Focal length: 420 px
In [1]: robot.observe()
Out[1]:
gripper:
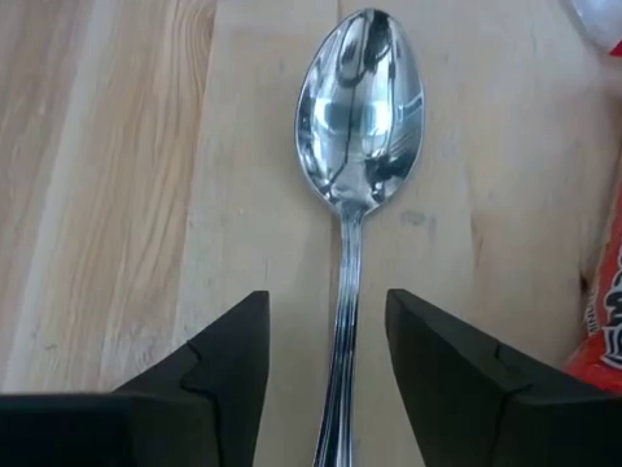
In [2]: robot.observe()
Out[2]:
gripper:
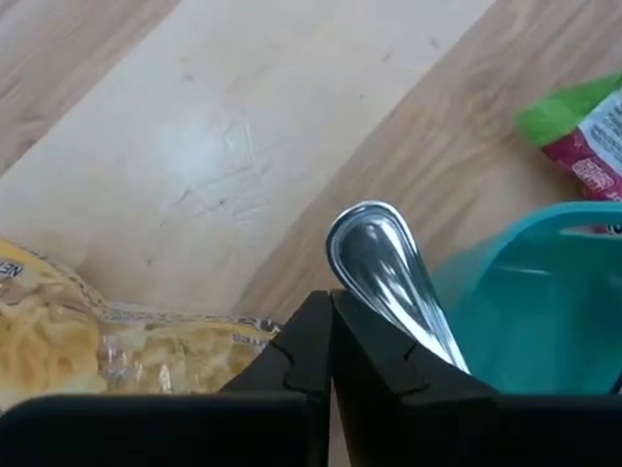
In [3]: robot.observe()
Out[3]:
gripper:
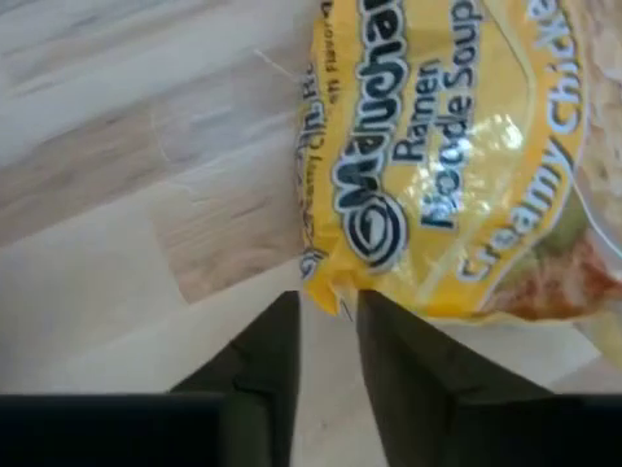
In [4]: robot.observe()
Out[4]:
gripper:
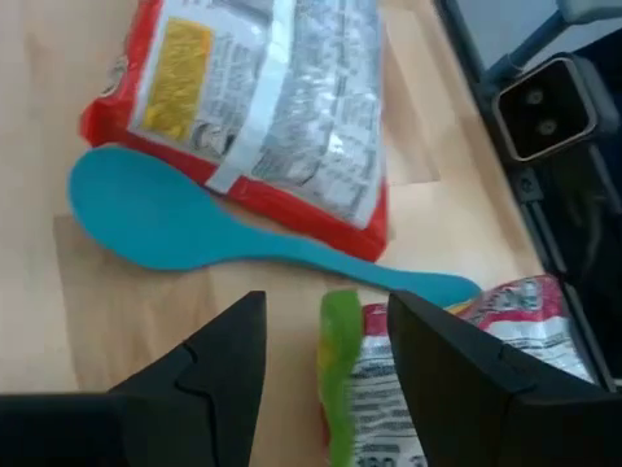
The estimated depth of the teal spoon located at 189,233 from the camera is 137 mm.
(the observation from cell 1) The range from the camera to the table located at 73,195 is 126 mm.
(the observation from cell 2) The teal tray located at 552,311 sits 155 mm from the camera.
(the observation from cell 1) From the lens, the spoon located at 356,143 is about 117 mm away.
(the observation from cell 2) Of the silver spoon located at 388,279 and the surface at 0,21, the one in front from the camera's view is the silver spoon located at 388,279.
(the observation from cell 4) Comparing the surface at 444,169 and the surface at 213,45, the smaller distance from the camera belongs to the surface at 213,45.
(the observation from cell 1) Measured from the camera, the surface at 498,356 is 70 mm away.
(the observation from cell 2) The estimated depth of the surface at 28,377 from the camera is 99 mm.
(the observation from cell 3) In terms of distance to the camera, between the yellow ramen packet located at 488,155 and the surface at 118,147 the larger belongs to the surface at 118,147.
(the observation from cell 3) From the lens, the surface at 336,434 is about 157 mm away.
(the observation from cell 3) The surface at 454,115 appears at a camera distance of 108 mm.
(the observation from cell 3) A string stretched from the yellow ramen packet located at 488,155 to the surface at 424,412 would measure 70 mm.
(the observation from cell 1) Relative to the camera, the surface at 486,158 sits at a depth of 139 mm.
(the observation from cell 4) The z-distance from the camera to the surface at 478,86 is 268 mm.
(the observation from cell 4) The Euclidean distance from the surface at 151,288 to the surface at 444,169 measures 163 mm.
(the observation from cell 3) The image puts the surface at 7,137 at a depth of 138 mm.
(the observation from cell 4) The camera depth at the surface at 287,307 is 156 mm.
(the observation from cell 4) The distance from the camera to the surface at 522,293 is 176 mm.
